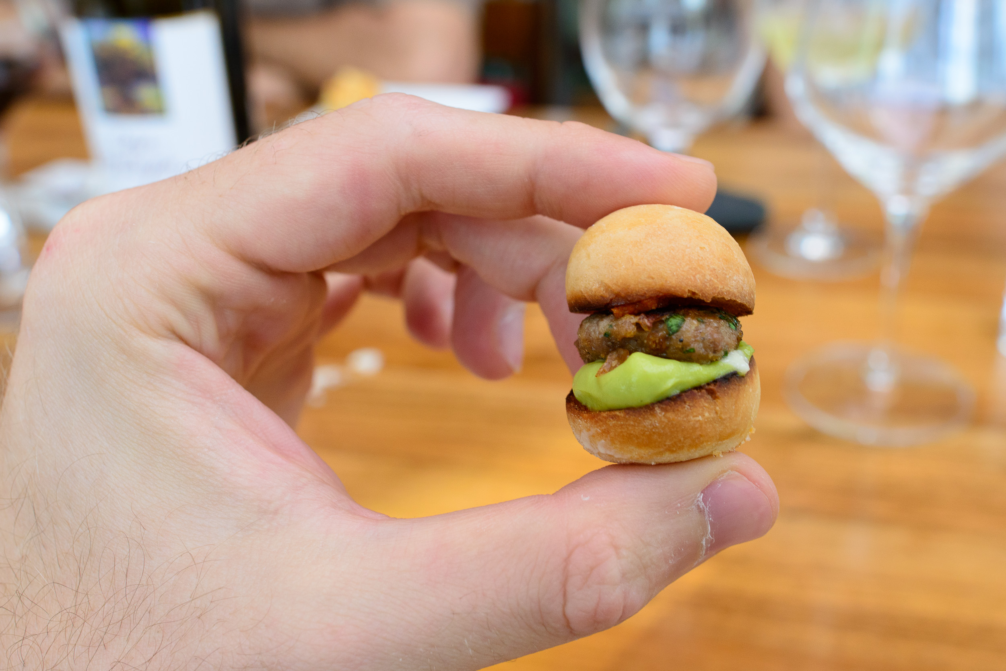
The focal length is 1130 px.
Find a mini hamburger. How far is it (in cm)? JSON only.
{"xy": [660, 338], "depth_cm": 18.9}
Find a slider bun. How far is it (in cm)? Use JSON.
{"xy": [671, 422], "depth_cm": 18.3}
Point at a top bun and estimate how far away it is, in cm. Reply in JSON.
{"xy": [659, 264], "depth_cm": 18.3}
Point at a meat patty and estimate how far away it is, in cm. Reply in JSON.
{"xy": [659, 335], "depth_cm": 18.9}
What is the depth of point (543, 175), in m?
0.21
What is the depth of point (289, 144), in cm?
20.7
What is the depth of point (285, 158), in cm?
20.6
